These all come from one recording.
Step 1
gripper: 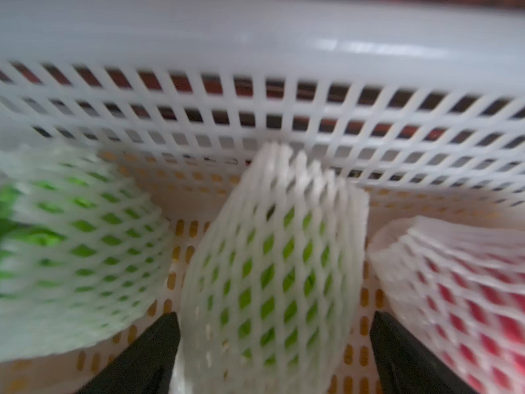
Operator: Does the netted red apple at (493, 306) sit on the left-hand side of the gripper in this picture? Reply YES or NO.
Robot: NO
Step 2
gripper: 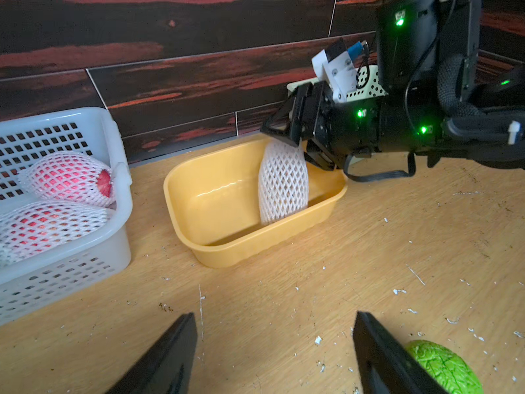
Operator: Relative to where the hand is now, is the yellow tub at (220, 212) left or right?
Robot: Looks like left.
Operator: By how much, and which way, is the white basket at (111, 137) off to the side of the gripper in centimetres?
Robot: Should be 20.6 cm to the left.
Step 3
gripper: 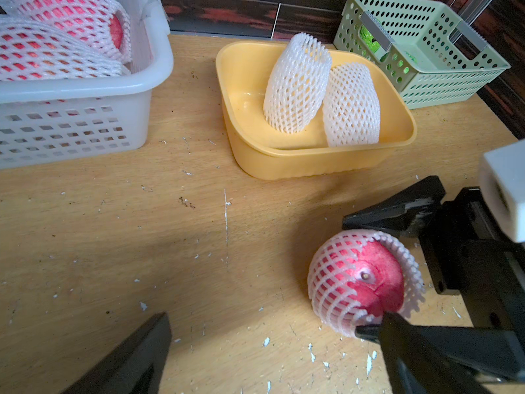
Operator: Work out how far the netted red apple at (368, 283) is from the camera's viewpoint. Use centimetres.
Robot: About 15.8 cm.
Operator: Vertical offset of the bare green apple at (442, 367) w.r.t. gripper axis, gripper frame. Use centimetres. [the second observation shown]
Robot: A correction of 10.3 cm down.
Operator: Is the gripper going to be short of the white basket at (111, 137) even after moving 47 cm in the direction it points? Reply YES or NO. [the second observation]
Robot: NO
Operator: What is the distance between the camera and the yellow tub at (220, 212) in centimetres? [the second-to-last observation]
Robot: Its depth is about 34.3 cm.
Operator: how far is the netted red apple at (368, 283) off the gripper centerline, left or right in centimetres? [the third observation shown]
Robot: Estimate: 7.0 cm to the right.
